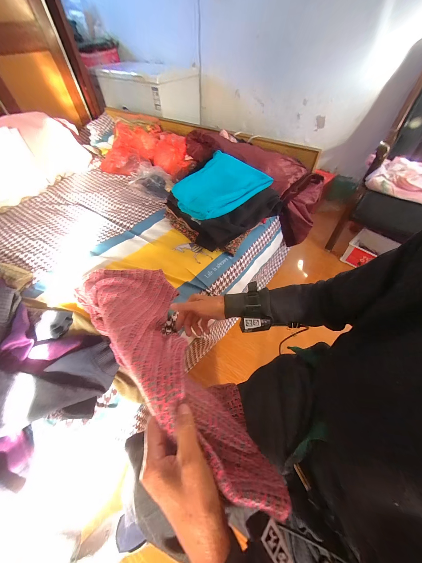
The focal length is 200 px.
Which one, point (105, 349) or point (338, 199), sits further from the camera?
point (338, 199)

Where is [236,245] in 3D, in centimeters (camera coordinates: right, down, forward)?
(9.6, -13.5, 76.6)

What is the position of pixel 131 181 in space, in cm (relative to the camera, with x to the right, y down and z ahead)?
(-40.5, -51.4, 104.0)

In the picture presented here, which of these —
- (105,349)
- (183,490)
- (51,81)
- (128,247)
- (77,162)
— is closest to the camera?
(183,490)

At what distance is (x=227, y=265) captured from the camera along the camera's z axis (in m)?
0.75

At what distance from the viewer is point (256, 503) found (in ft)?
0.70

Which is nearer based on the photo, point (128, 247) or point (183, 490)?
point (183, 490)

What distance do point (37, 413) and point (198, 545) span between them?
0.40 metres

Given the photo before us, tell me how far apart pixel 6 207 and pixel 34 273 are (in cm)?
56.0

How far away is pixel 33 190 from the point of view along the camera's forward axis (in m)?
1.02

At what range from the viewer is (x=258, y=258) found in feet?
2.83

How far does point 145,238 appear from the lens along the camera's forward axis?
80.5 cm

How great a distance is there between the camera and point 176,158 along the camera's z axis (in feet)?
3.62

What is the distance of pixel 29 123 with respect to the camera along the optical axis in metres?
0.95

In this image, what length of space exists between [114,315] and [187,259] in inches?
13.02

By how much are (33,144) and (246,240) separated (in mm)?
1118

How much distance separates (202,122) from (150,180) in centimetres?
152.1

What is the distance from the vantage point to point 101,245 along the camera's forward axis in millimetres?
764

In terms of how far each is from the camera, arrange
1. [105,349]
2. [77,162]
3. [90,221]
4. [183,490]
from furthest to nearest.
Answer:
[77,162] > [90,221] > [105,349] > [183,490]

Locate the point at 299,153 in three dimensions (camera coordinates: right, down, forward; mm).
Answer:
(417, -599, 955)

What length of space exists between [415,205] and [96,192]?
1.57m

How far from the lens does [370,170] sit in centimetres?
114.6

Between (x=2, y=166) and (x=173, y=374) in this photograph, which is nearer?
(x=173, y=374)
